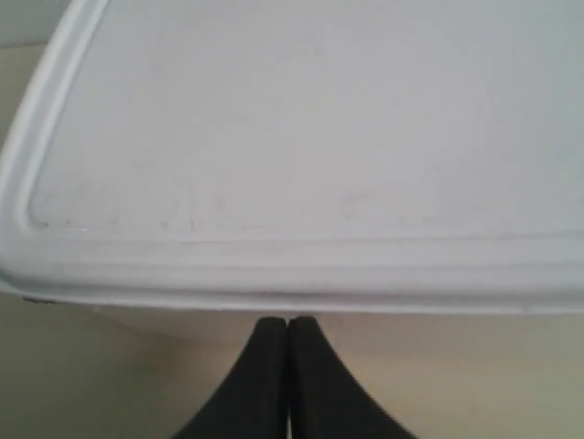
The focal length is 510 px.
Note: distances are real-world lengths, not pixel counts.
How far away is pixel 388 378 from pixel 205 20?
144 millimetres

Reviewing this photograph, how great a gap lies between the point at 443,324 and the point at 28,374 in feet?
0.55

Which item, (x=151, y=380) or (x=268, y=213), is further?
(x=151, y=380)

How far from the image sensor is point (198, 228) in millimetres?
138

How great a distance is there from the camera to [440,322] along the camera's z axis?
17.7cm

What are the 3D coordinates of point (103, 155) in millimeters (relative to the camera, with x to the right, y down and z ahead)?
(-61, -21, 166)

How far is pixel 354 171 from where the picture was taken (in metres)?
0.14

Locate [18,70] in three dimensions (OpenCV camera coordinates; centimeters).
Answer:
(-18.0, -9.8, 33.7)

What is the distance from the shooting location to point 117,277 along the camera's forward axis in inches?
5.07

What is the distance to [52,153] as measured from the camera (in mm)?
174

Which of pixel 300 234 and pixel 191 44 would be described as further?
pixel 191 44

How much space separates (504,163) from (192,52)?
0.11 m

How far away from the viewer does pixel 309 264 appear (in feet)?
0.39

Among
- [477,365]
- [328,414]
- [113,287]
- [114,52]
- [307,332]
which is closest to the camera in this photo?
[328,414]

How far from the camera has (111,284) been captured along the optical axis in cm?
12.9

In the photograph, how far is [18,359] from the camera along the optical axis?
0.22 m

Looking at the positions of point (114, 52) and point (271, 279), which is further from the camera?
point (114, 52)

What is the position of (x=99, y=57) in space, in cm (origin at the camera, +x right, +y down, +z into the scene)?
(-7.5, -6.3, 20.0)

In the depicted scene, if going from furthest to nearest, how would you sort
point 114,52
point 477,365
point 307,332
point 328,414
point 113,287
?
point 114,52 → point 477,365 → point 113,287 → point 307,332 → point 328,414

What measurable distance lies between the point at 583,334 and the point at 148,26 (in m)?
0.19

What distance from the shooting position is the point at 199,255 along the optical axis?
0.425 feet

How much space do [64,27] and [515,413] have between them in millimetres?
215

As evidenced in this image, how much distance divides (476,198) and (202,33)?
4.71 inches
